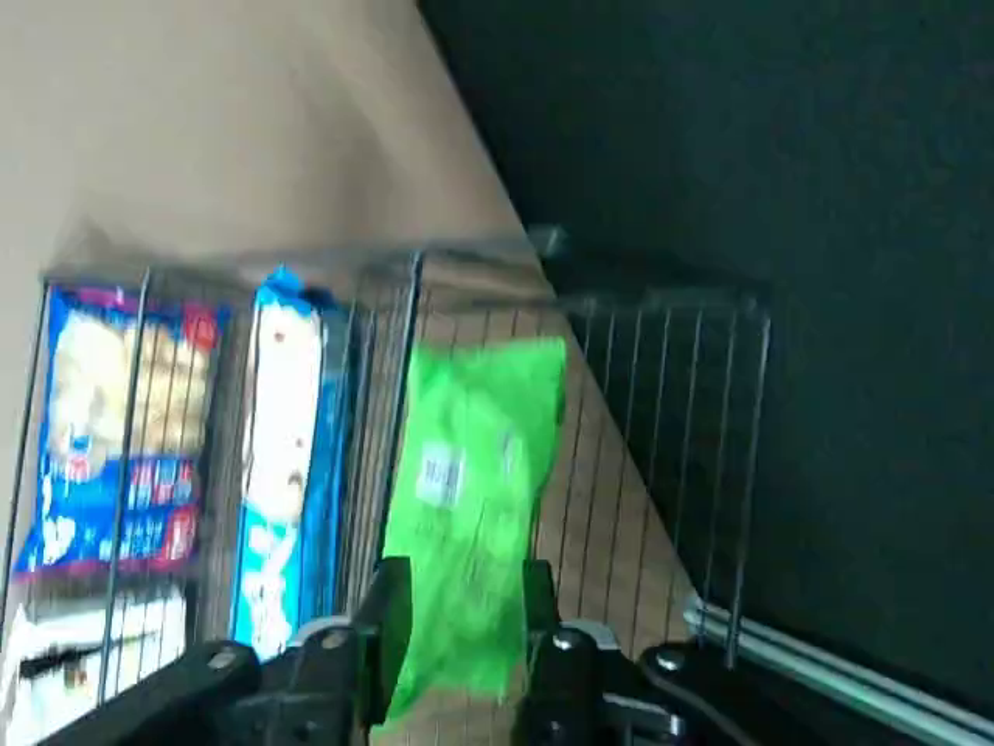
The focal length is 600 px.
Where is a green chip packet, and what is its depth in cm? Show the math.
Location: (474, 546)
Opposite edges: (441, 687), (492, 344)
Size in pixels = √((492 − 441)² + (687 − 344)²) = 347 px
Physical size ≈ 10.8 cm
Distance = focal length × physical size / size in pixels = 600 × 10.8 / 347 = 18.7 cm
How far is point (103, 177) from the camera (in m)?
0.441
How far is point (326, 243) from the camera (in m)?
0.550
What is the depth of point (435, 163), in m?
0.613
